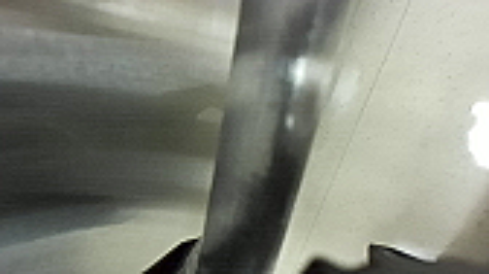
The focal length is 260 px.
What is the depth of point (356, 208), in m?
0.804
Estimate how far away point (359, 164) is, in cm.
76.7
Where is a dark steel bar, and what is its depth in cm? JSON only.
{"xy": [283, 74], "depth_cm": 8.5}
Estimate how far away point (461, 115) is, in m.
0.688
